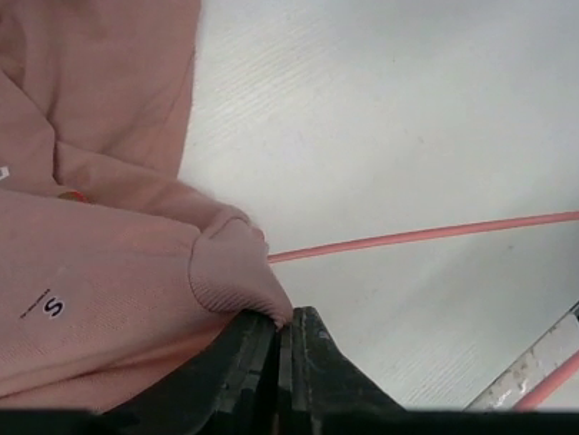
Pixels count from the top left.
Of pixel (548, 129) and pixel (200, 168), the more distant from the viewpoint is pixel (548, 129).
Of the two, pixel (169, 401) and pixel (270, 186), the one nearest the camera is pixel (169, 401).
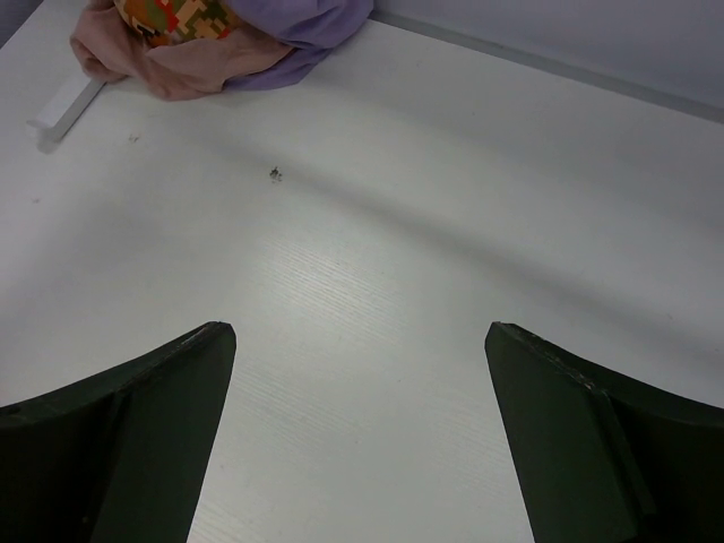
Of pixel (26, 253) and pixel (326, 427), the more distant from the viewpoint is pixel (26, 253).
Of the two, pixel (244, 220) and pixel (655, 360), the one nearest the camera is pixel (655, 360).
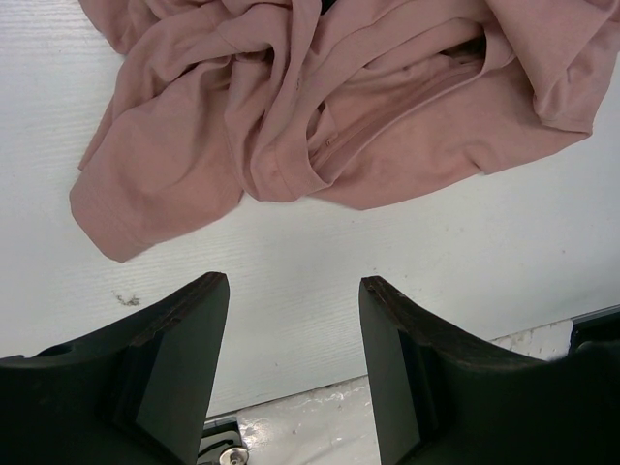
Of pixel (413, 379) and pixel (357, 336), the more distant from the viewpoint is pixel (357, 336).
Of the two, pixel (181, 79) and pixel (499, 170), the one nearest the camera is pixel (181, 79).
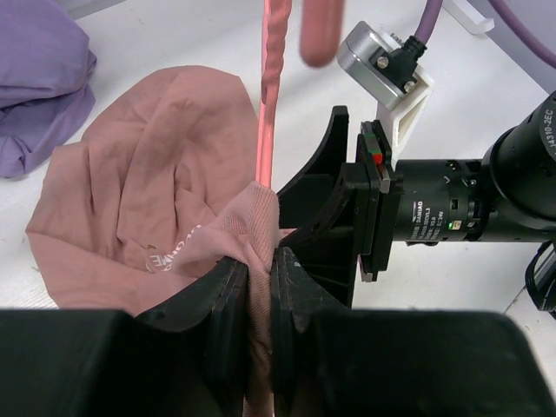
Of pixel (51, 281) and pixel (81, 88), the more distant from the viewpoint is pixel (81, 88).
Of the two, pixel (391, 76) and pixel (400, 288), the one nearest the camera is pixel (391, 76).
